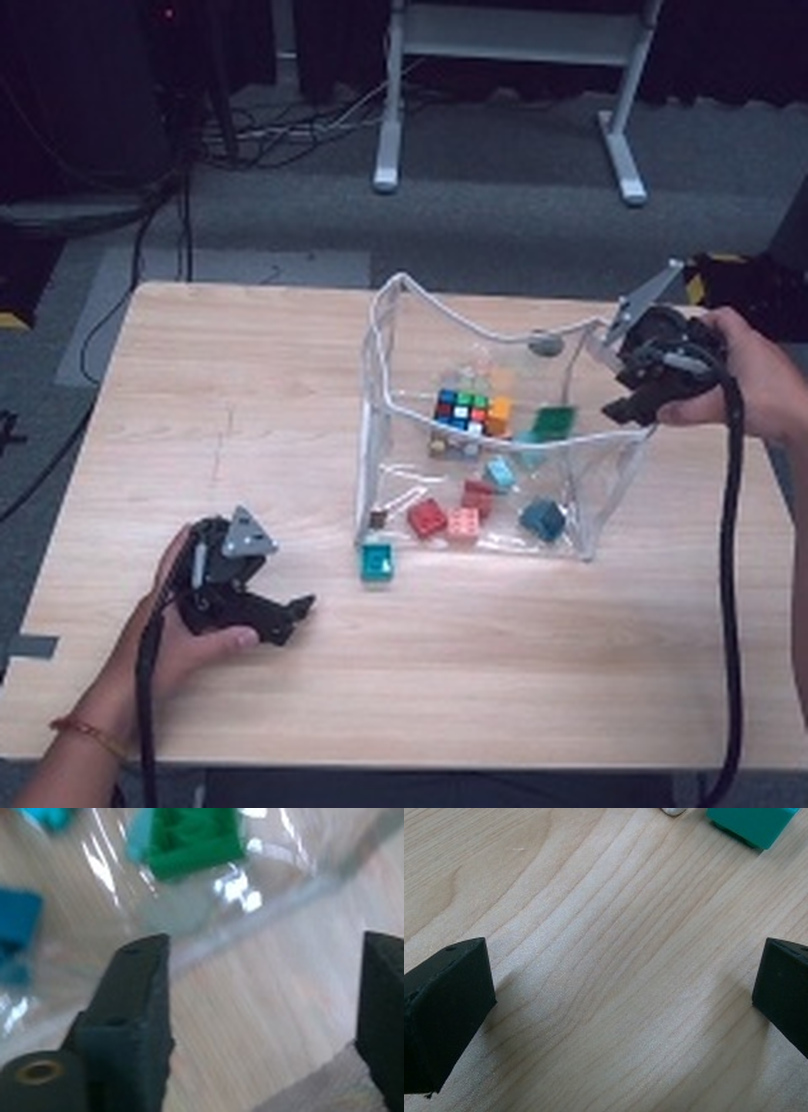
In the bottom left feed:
less depth (the point at (270, 875) vs the green brick at (194, 828)): The green brick at (194, 828).
the point at (187, 978) z-depth: 25.3 centimeters.
the point at (211, 863) z-depth: 24.1 centimeters.
the point at (6, 882) depth estimate: 23.8 centimeters.
